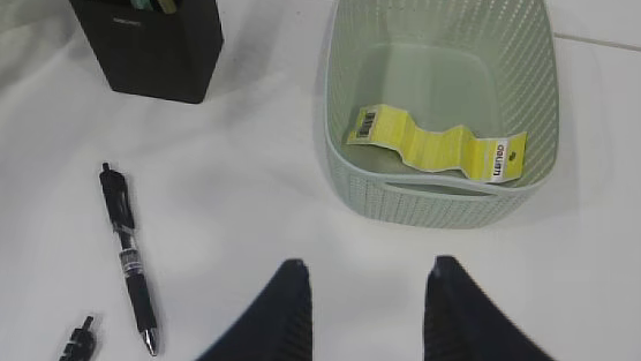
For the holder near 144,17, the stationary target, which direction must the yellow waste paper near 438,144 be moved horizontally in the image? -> left
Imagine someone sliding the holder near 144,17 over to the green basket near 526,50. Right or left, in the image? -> right
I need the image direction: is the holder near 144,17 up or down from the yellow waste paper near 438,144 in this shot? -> up
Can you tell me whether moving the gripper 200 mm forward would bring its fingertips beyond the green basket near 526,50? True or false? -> false
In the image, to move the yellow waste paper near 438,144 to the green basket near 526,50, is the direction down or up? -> up
